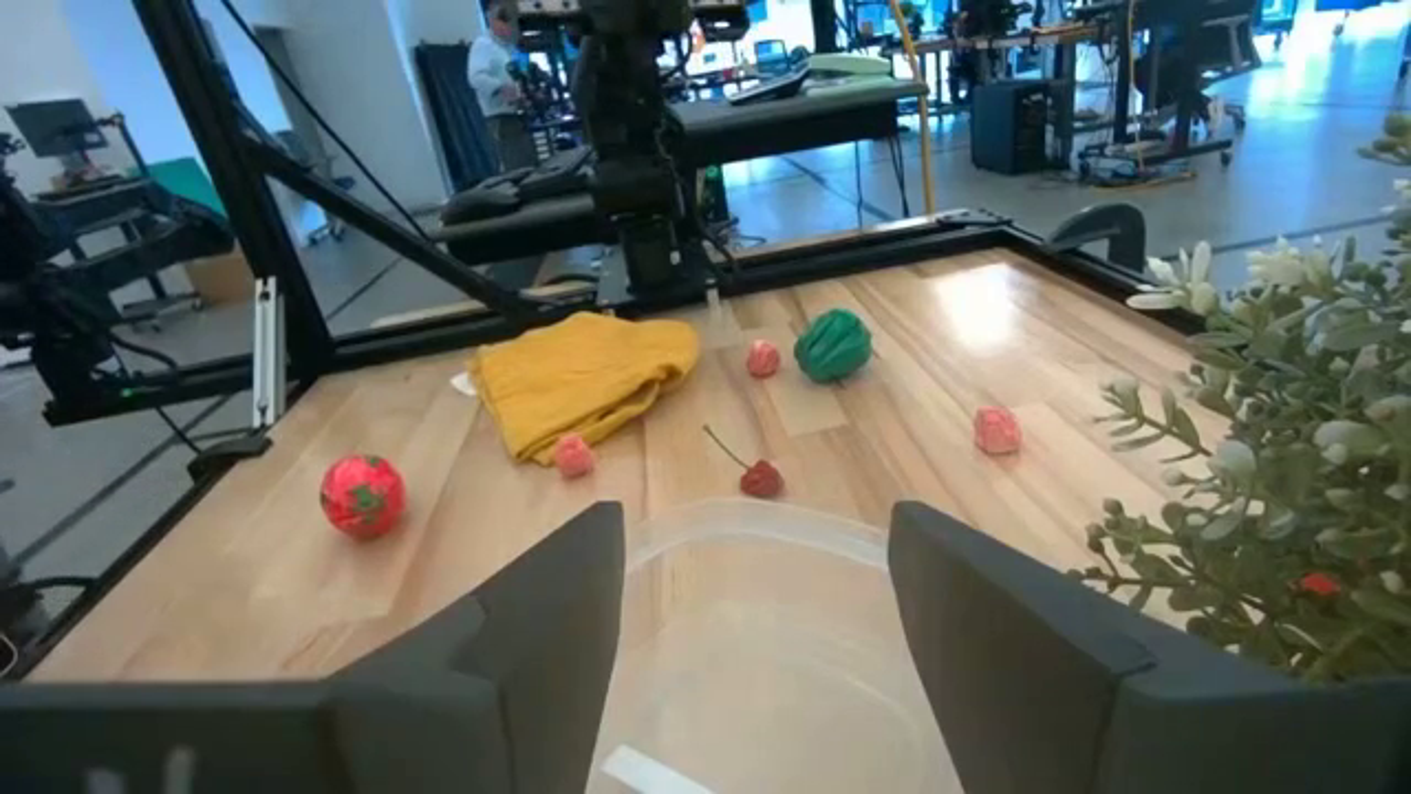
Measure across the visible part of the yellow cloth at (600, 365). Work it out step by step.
Real span ≈ 16.6 cm
Opposite edges: (494, 416), (686, 325)
Apparent span = √((686 - 494)² + (416 - 325)²) = 212 px
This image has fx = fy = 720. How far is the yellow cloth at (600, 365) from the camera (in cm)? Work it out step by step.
Distance from the camera = focal length × real span / apparent span = 720 × 16.6 / 212 = 56.4 cm
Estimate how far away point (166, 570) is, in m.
0.444
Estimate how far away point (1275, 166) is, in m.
3.789
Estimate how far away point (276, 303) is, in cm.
67.5
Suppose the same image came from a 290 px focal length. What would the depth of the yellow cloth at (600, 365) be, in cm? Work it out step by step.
Distance from the camera = focal length × real span / apparent span = 290 × 16.6 / 212 = 22.7 cm
